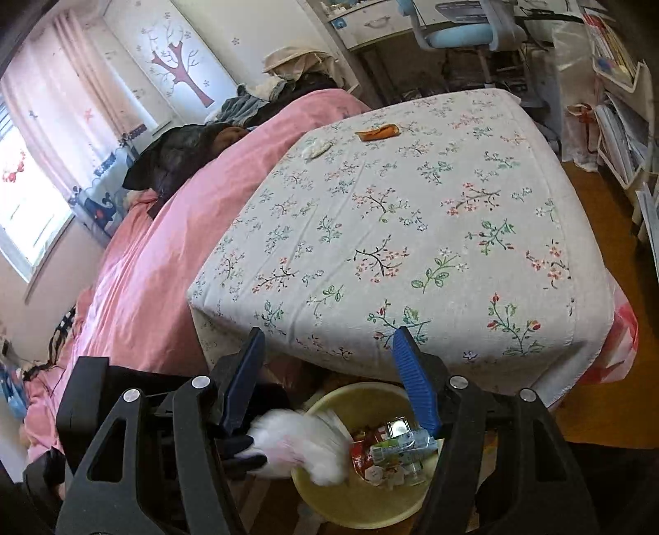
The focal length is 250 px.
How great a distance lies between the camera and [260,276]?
28.6 cm

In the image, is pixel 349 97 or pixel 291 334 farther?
pixel 349 97

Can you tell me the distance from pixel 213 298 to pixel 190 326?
0.377 feet

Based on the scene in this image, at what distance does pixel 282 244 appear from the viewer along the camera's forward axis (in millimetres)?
310

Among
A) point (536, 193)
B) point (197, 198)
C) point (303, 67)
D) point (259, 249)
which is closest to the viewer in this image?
point (536, 193)

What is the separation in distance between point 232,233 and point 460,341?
379mm

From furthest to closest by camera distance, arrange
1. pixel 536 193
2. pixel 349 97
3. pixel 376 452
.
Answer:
1. pixel 349 97
2. pixel 376 452
3. pixel 536 193

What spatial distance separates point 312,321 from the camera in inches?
8.29

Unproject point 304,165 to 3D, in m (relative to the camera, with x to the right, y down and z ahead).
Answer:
(-0.044, -0.195, 0.456)

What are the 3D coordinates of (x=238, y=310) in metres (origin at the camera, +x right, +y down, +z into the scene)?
(-0.102, 0.049, 0.274)

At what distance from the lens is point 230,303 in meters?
0.281

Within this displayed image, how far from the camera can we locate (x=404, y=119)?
1.287 ft

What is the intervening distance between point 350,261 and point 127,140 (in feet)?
5.538

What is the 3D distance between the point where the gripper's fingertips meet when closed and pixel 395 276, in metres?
0.089

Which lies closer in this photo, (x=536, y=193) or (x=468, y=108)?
(x=536, y=193)

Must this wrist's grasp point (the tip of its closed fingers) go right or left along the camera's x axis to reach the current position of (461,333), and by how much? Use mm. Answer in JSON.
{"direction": "right", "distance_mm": 84}

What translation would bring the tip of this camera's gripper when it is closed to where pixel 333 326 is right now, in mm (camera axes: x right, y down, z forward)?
(3, 10, 69)

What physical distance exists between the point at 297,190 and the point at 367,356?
0.293m

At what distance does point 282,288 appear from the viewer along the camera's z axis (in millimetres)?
253

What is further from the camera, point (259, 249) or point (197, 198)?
point (197, 198)

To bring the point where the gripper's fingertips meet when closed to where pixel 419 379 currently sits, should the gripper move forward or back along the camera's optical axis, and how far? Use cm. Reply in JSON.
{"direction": "back", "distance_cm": 5.0}

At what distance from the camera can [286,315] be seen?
0.753 feet

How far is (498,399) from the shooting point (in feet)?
0.208

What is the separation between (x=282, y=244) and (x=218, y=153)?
2.981ft

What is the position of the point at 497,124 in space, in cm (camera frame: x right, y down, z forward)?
(23.8, -20.0, 25.5)

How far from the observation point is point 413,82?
1.243 metres

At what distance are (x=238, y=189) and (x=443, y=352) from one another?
484mm
